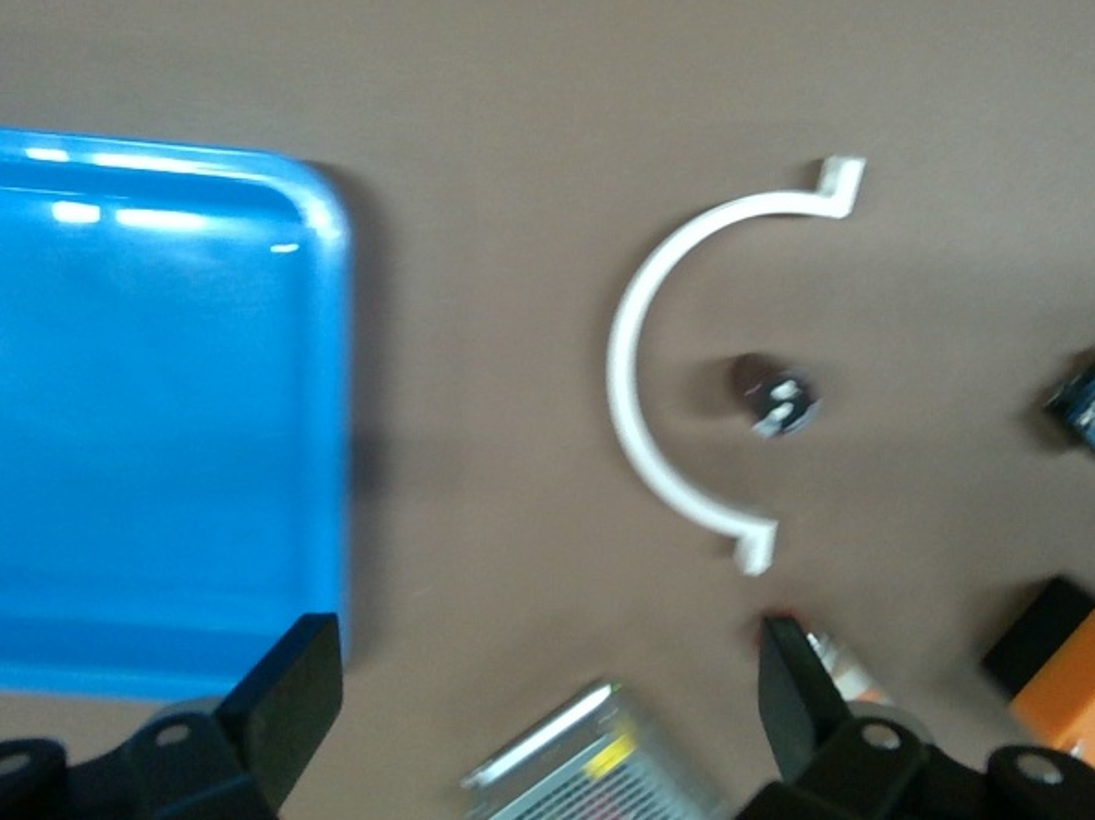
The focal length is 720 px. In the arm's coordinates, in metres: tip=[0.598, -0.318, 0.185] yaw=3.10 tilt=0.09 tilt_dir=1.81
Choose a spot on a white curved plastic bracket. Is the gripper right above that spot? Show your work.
White curved plastic bracket: at (832, 203)
Where the gripper would land: (564, 444)
Gap right in the picture ≈ 0.119 m
Gap up in the picture ≈ 0.113 m
Picture right, in the arm's axes = (cos(yaw), sin(yaw)) = (cos(3.10), sin(3.10)) = (-0.999, 0.042)
Picture up, in the arm's axes = (-sin(yaw), cos(yaw)) = (-0.042, -0.999)
Move = gap right × picture right + gap up × picture up = 0.119 × (-0.999, 0.042) + 0.113 × (-0.042, -0.999) = (-0.124, -0.108) m
Goal = tip + move = (0.598, -0.318) + (-0.124, -0.108) = (0.474, -0.426) m
Length of the move = √((-0.124)² + (-0.108)²) = 0.164 m
Lined up (within 0.02 m)? 0.164 ≥ 0.02, so no
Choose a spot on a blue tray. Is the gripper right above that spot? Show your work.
Blue tray: at (173, 276)
Where the gripper would land: (564, 444)
Gap right in the picture ≈ -0.182 m
Gap up in the picture ≈ 0.088 m
Picture right, in the arm's axes = (cos(yaw), sin(yaw)) = (cos(3.10), sin(3.10)) = (-0.999, 0.042)
Picture up, in the arm's axes = (-sin(yaw), cos(yaw)) = (-0.042, -0.999)
Move = gap right × picture right + gap up × picture up = -0.182 × (-0.999, 0.042) + 0.088 × (-0.042, -0.999) = (0.178, -0.096) m
Goal = tip + move = (0.598, -0.318) + (0.178, -0.096) = (0.776, -0.414) m
Length of the move = √(0.178² + (-0.096)²) = 0.202 m
Lined up (within 0.02 m)? 0.202 ≥ 0.02, so no
